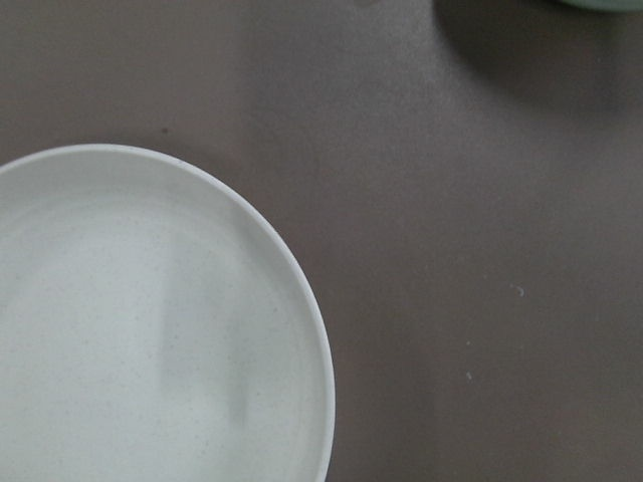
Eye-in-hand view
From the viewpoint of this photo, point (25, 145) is 226 millimetres away.
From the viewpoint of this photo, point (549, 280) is 193 millimetres away.
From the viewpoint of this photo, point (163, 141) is 218 millimetres away.
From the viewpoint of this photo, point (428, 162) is 204 millimetres away.
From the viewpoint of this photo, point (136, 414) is 204 millimetres away.
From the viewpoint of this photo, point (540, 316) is 191 millimetres away.
